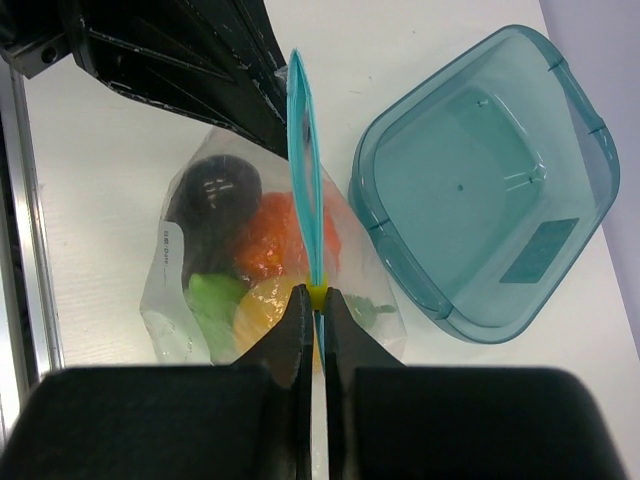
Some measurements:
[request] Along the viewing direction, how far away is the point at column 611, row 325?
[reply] approx. 56.5 cm
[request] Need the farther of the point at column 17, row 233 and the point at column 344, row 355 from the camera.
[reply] the point at column 17, row 233
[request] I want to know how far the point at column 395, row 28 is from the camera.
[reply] approx. 49.4 cm
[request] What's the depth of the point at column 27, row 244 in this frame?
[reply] approx. 30.2 cm
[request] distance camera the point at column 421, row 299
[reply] approx. 35.1 cm
